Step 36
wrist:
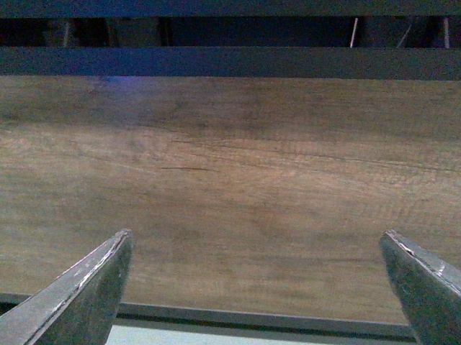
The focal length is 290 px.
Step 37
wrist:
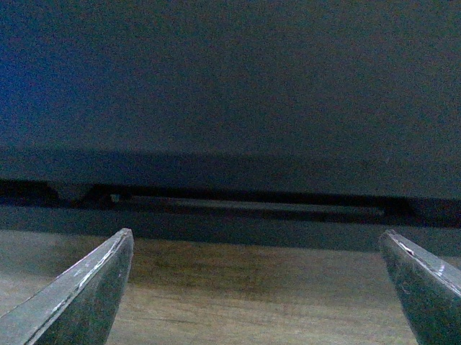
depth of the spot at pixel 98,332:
8 centimetres.
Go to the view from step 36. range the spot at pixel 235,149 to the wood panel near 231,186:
6 centimetres.
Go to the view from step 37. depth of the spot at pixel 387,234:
10 centimetres.
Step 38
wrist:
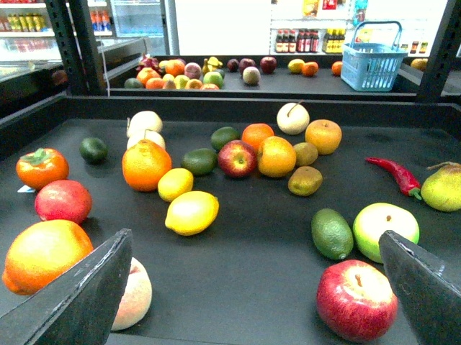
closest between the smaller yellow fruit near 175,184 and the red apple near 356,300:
The red apple.
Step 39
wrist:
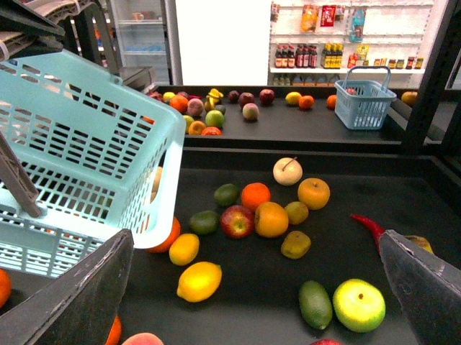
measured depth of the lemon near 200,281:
53 centimetres.
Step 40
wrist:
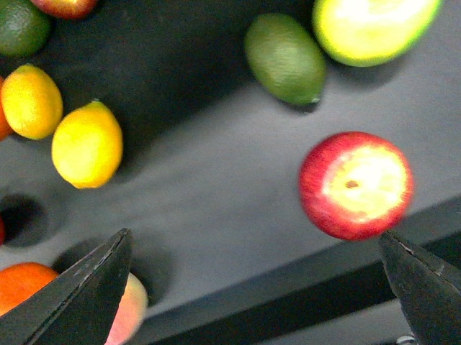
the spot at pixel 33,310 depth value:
6 centimetres.
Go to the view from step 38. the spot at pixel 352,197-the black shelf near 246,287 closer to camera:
The black shelf near 246,287.
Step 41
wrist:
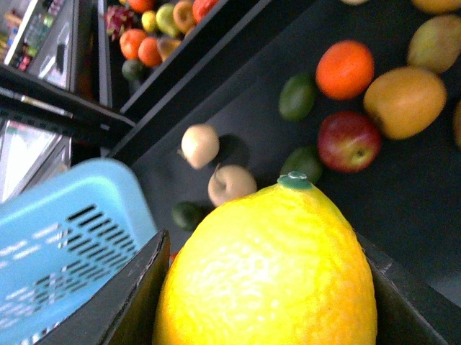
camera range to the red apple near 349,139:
37 centimetres.
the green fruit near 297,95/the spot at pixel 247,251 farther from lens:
The green fruit near 297,95.
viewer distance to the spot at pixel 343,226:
8 centimetres.
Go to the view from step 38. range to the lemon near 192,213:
47 centimetres.
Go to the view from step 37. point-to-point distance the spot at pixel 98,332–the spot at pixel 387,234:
10 centimetres.
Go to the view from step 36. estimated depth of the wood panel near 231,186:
38 centimetres.
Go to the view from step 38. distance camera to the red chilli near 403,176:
59 centimetres.
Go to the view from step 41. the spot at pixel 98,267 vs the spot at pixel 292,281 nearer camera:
The spot at pixel 292,281.
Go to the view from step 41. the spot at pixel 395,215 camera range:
37 centimetres.
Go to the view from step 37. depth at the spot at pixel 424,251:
9 centimetres.
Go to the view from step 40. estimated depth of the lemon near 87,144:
27 centimetres.
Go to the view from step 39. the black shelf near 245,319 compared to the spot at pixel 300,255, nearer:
The black shelf near 245,319.
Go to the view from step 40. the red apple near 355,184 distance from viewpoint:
19 centimetres.
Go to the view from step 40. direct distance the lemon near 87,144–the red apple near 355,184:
24 centimetres.
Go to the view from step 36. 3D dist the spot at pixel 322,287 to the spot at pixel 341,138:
25 centimetres.
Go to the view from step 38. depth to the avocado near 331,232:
42 centimetres.
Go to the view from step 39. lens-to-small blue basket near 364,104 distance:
123 centimetres.
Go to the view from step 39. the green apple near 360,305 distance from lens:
47 centimetres.
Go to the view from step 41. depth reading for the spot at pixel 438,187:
35 centimetres.
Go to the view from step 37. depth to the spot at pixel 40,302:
7 centimetres.
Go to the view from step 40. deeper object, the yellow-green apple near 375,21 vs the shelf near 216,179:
The shelf.
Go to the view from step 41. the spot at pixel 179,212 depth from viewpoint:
56 centimetres.
